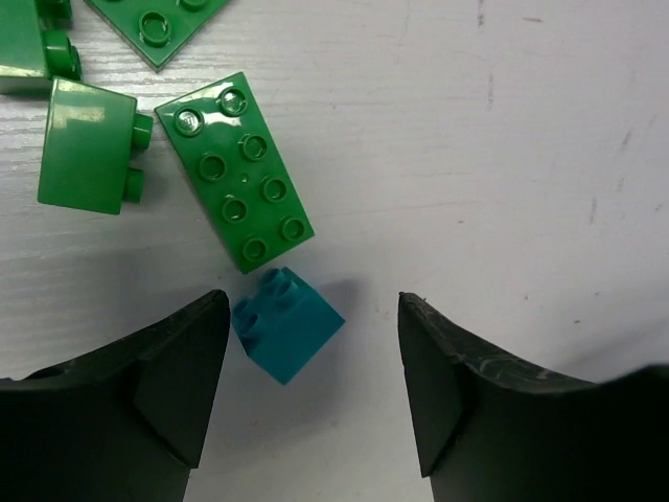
Suppose wrapping paper unrolled sideways across the frame reached the green brick @ <157, 26> first and the small teal brick @ <284, 324> second. Which edge, left or right, did it start at?

left

Dragging the mouse pointer from the green brick @ <157, 26> to the small teal brick @ <284, 324> in this image, which way would it move, right or left?

right

In a NumPy image array indexed as img[row, col] with row 0 at the top, is the row index of the green lego @ <214, 124> larger than that of the small teal brick @ <284, 324>?

no

